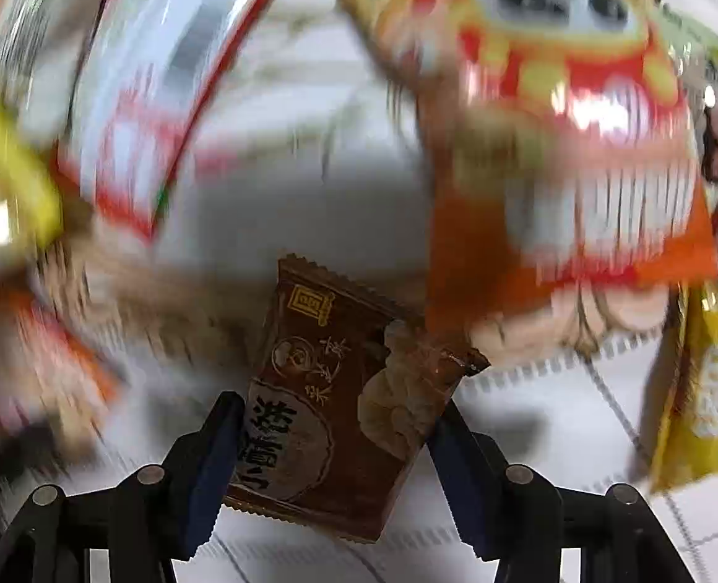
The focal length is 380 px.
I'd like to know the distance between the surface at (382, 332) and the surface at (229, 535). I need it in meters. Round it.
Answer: The estimated distance from the surface at (229, 535) to the surface at (382, 332) is 0.12 m.
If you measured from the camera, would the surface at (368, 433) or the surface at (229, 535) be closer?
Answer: From the camera's viewpoint, the closer of the surface at (368, 433) and the surface at (229, 535) is the surface at (368, 433).
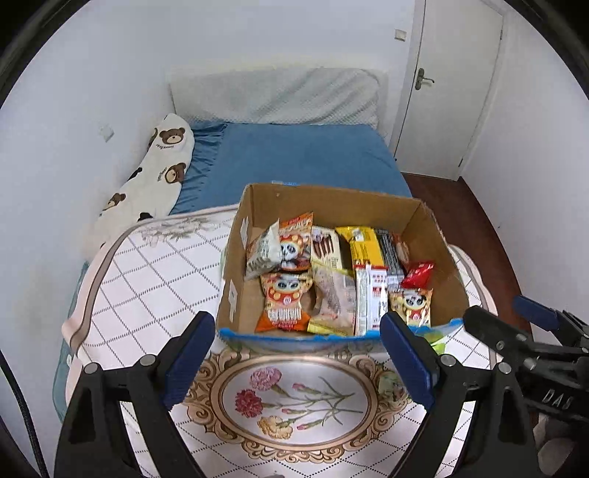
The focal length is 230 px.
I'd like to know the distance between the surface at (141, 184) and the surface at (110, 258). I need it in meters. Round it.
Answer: The estimated distance from the surface at (110, 258) to the surface at (141, 184) is 0.79 m.
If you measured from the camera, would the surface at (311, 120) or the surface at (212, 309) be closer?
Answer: From the camera's viewpoint, the closer of the surface at (311, 120) and the surface at (212, 309) is the surface at (212, 309).
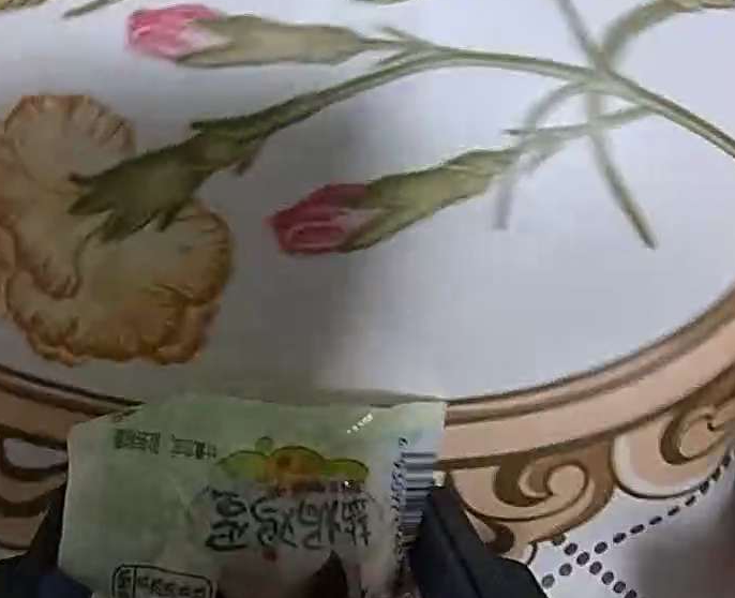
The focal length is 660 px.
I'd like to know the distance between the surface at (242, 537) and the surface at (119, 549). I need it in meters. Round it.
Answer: The estimated distance from the surface at (119, 549) to the surface at (242, 537) is 0.02 m.
